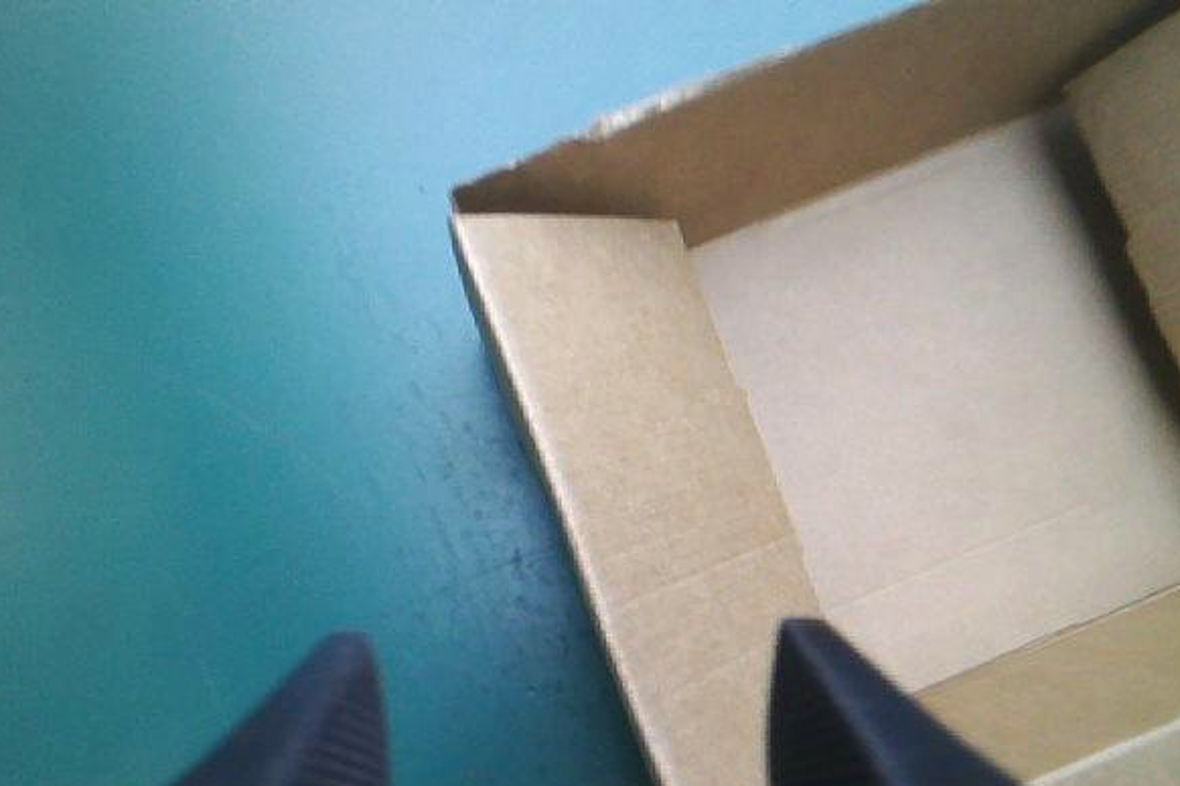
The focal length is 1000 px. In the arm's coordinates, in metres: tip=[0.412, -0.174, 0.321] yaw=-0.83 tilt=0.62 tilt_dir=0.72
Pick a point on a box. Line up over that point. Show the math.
Box: pixel (820, 323)
Where the gripper would land: (563, 699)
Offset right in the picture ~ 0.099 m
Offset up in the picture ~ 0.135 m
Picture right, in the arm's axes = (cos(yaw), sin(yaw)) = (cos(-0.83), sin(-0.83)) = (0.675, -0.738)
Picture up, in the arm's axes = (-sin(yaw), cos(yaw)) = (0.738, 0.675)
Move = offset right * picture right + offset up * picture up = 0.099 * (0.675, -0.738) + 0.135 * (0.738, 0.675) = (0.166, 0.018) m
Target = tip + move = (0.412, -0.174) + (0.166, 0.018) = (0.578, -0.156) m
Length of the move = sqrt(0.166**2 + 0.018**2) = 0.167 m
Lined up to begin with (within 0.02 m)? 0.167 >= 0.02, so no
